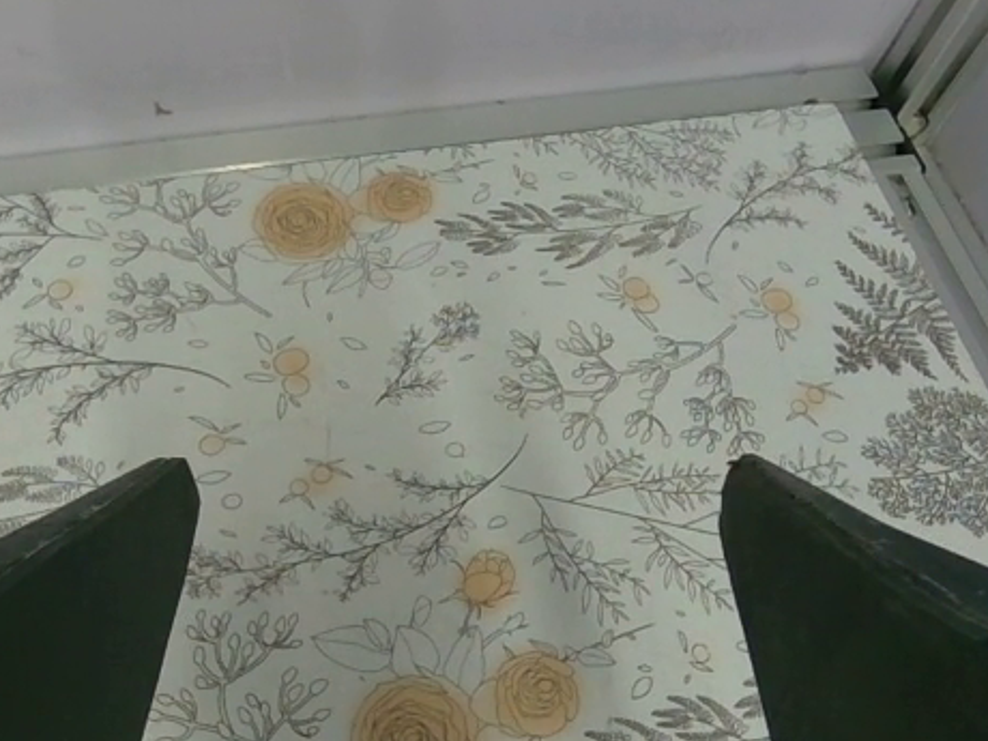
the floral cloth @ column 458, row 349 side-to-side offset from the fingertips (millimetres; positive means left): -1
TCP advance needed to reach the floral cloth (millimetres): 149
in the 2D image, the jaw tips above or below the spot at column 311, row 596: above
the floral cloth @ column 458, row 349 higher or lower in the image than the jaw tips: higher
